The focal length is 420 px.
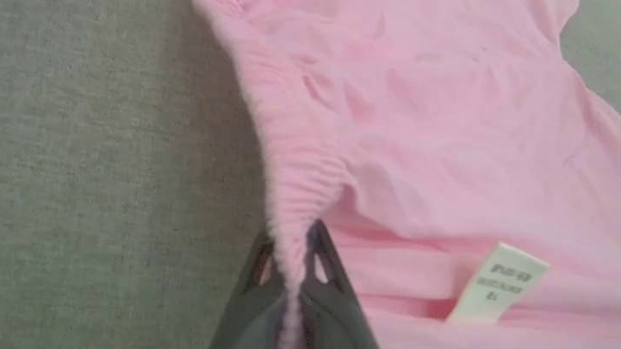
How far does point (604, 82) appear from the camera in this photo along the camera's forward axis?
0.348 metres

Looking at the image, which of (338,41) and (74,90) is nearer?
(74,90)

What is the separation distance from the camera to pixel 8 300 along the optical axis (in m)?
0.107

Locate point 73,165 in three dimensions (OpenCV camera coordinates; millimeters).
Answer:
(-75, -3, 127)

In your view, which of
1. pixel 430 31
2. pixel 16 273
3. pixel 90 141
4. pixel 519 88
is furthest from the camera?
pixel 519 88

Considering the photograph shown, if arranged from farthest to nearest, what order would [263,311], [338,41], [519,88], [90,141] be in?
[519,88] > [338,41] > [90,141] > [263,311]

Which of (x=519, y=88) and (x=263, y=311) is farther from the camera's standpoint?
(x=519, y=88)

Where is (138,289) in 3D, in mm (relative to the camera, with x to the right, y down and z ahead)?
(-54, 36, 125)

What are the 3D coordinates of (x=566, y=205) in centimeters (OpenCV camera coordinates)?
(13.6, 1.7, 23.4)

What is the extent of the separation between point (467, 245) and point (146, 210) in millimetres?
128

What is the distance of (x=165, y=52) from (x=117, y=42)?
0.017 metres

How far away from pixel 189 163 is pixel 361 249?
0.068 meters

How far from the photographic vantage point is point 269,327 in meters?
0.071

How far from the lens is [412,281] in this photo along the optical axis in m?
0.153

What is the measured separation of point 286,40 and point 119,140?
3.09 inches

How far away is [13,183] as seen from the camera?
0.383ft

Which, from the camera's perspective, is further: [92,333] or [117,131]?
[117,131]

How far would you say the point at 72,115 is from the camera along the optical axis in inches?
5.20

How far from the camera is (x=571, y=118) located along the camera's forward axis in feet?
0.908

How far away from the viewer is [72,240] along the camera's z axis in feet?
0.393

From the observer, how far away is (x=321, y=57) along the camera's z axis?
0.179 metres

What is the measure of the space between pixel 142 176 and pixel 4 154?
1.59 inches
